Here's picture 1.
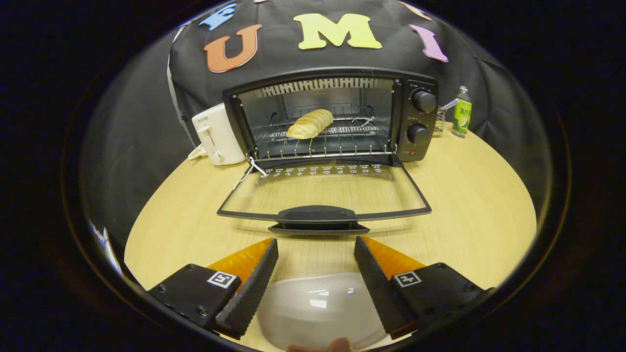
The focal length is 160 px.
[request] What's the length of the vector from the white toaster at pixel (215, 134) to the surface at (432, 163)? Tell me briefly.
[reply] Close to 17.7 inches.
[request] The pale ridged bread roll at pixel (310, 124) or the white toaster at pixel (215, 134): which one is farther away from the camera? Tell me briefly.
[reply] The white toaster sits farther back.
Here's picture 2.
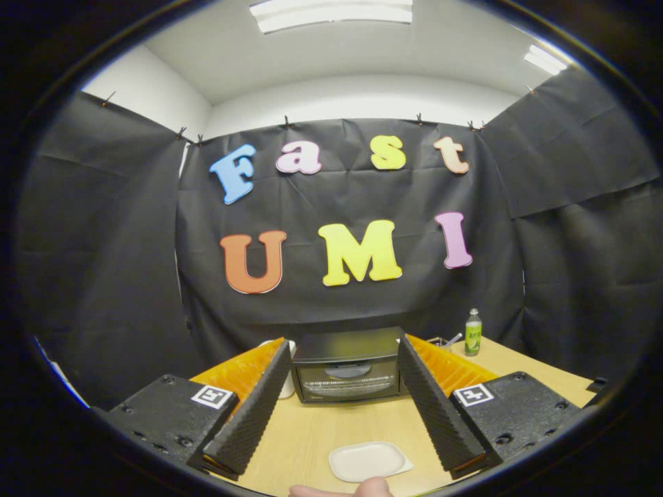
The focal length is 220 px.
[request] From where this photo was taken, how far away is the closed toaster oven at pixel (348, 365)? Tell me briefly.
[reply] It's about 18.1 inches away.
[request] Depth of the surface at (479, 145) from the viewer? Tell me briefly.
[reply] 40.9 inches or so.
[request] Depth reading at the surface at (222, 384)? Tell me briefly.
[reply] Estimated at 3.0 inches.
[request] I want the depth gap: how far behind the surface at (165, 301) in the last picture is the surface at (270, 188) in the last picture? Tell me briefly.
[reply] Close to 10.2 inches.
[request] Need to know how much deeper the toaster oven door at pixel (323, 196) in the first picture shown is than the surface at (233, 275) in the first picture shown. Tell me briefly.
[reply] 5.9 inches, approximately.
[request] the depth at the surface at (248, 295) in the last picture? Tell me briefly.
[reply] 35.3 inches from the camera.
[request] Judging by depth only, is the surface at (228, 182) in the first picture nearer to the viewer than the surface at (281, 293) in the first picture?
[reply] nope
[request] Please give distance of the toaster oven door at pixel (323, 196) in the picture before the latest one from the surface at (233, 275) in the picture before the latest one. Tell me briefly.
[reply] About 6.6 inches apart.
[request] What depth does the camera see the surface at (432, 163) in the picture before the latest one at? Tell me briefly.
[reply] 9.8 inches from the camera.
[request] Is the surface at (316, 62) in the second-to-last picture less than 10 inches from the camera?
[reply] nope
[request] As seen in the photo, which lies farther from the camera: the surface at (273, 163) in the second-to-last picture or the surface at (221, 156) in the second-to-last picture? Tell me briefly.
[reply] The surface at (221, 156) in the second-to-last picture is further away.
